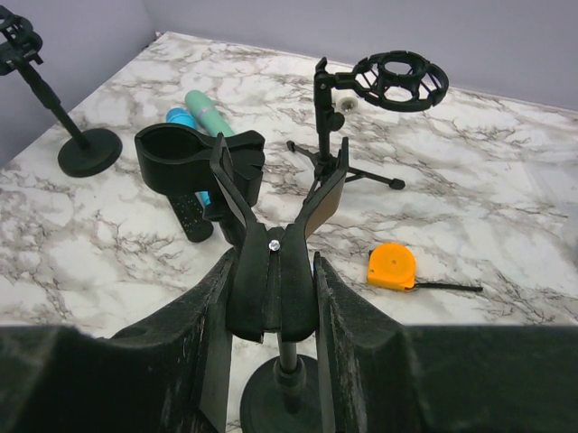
Depth-wise, point column 437, row 253 exceeds point column 341, row 355 by 15.3 in.
The photo places point column 328, row 232 at a depth of 19.4 in.
Looking at point column 200, row 69 and point column 445, row 249, what sits nearer the lens is point column 445, row 249.
